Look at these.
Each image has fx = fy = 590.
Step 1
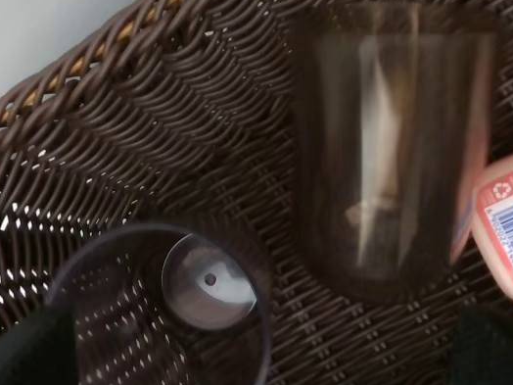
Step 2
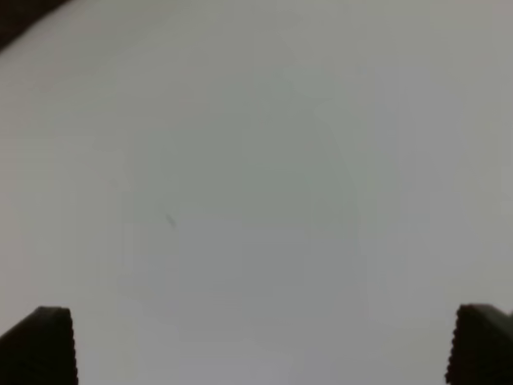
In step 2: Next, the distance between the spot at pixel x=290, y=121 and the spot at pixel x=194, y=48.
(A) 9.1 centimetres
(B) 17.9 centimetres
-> (A) 9.1 centimetres
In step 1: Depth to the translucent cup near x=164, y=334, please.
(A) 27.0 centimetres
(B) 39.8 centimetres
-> (A) 27.0 centimetres
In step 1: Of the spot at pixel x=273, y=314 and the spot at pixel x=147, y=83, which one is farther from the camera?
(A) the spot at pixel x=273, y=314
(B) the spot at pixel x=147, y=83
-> (A) the spot at pixel x=273, y=314
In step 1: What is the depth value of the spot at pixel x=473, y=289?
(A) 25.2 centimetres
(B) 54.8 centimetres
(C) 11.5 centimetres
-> (A) 25.2 centimetres
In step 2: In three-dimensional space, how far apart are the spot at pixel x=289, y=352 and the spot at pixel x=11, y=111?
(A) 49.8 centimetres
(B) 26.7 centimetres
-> (B) 26.7 centimetres
